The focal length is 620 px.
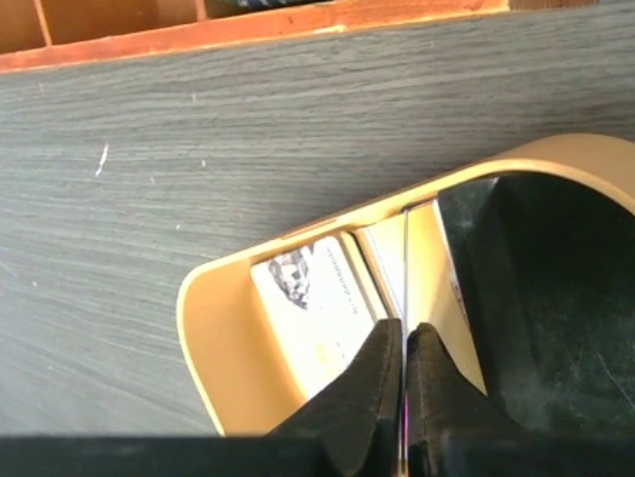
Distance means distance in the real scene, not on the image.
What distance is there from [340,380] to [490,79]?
0.335ft

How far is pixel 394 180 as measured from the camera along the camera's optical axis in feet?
0.660

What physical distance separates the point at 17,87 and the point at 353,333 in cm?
25.7

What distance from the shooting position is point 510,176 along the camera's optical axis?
14.2 cm

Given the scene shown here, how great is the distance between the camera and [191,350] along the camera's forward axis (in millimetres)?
242

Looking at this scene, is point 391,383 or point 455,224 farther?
point 455,224

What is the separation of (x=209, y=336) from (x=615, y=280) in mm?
159

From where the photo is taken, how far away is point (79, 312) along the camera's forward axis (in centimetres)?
41.4

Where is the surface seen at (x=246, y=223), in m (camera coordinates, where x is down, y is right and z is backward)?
(-0.006, -0.028, -0.264)

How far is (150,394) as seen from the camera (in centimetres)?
38.2

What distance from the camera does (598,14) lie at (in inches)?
5.54

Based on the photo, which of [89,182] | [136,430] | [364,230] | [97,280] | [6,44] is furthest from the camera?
[136,430]

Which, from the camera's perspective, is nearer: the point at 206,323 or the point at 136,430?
the point at 206,323

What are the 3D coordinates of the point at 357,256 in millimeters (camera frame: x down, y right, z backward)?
(6, 14, -202)

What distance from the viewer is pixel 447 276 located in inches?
6.95

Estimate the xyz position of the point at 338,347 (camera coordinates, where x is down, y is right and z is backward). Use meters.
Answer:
(0.040, 0.008, -0.224)

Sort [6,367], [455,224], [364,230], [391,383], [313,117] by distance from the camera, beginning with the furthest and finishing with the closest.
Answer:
[6,367] > [313,117] > [364,230] > [455,224] > [391,383]

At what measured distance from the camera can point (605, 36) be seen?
14.1cm

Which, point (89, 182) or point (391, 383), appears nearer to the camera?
point (391, 383)

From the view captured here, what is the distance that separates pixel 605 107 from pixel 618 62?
11 mm

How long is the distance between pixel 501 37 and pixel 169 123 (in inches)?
6.39

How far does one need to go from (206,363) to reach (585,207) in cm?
16.2

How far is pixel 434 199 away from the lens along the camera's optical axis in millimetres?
163
